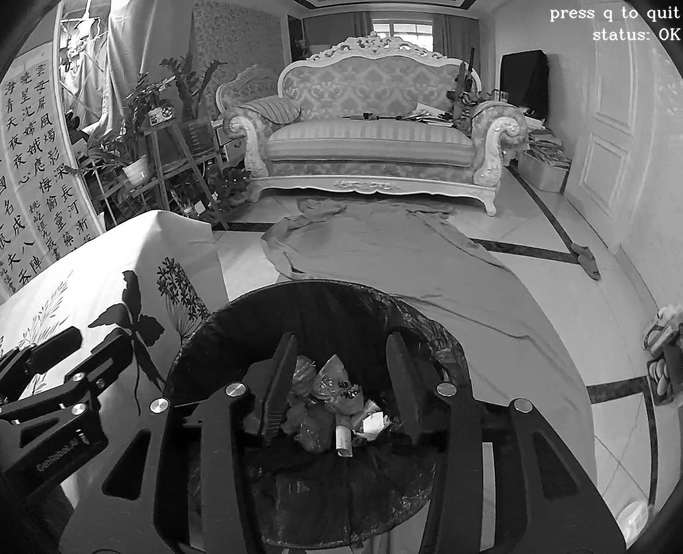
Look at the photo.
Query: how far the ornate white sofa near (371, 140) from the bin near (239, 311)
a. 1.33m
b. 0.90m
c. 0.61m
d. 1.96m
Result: a. 1.33m
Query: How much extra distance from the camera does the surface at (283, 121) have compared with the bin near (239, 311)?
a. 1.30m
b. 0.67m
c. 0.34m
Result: a. 1.30m
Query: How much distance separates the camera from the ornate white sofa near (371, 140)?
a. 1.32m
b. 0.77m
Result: a. 1.32m
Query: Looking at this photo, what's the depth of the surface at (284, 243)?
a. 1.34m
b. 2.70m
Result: a. 1.34m
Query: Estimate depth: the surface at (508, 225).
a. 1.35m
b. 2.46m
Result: a. 1.35m
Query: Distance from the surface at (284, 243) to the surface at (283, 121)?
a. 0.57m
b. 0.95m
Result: b. 0.95m
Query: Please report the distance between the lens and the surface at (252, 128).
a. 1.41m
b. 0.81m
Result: a. 1.41m
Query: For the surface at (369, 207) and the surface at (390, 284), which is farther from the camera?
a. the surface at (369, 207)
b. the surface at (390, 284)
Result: a. the surface at (369, 207)
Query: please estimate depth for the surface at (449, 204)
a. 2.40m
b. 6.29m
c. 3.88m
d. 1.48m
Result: d. 1.48m
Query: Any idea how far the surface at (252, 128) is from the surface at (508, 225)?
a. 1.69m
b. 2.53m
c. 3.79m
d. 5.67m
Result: a. 1.69m
